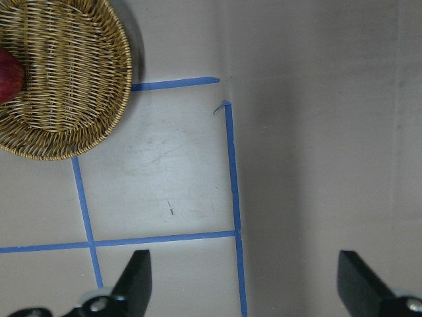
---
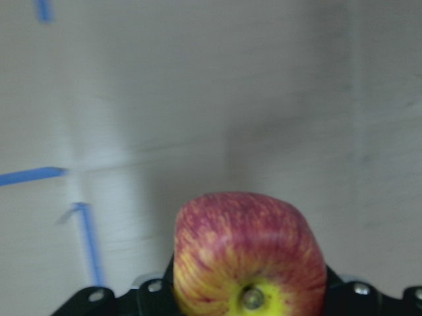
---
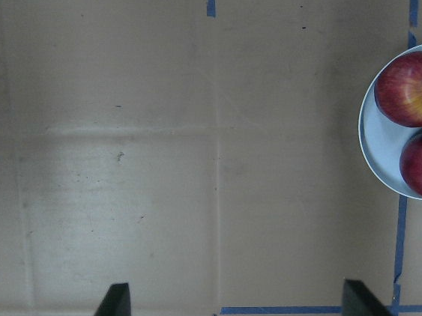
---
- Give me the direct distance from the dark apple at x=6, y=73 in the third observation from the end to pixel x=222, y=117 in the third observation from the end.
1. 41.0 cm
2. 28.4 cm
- 2
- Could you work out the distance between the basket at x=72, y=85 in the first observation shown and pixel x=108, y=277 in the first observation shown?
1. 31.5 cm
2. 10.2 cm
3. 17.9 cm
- 1
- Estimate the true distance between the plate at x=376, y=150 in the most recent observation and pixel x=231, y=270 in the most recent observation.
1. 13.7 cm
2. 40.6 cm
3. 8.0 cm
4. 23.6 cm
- 4
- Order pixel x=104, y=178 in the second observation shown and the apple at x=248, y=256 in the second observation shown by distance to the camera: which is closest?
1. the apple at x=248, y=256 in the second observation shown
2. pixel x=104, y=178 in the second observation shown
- 1
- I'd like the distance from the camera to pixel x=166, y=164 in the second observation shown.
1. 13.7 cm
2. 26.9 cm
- 2
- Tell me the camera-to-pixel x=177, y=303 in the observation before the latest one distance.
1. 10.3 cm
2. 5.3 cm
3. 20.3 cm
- 1
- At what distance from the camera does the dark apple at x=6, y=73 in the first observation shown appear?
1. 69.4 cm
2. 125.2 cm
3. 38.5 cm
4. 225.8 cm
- 3
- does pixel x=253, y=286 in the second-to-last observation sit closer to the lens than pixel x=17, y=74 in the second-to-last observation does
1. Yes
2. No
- 1
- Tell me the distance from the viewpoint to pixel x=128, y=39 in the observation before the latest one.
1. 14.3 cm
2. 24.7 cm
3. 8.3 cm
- 2
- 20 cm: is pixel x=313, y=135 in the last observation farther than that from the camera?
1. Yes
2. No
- 1
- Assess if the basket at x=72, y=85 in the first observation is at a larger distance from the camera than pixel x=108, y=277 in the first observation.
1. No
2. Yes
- 1
